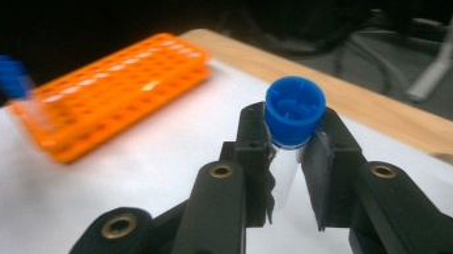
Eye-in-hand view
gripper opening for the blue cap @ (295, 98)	1.6 centimeters
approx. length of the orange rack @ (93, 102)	23.7 centimeters
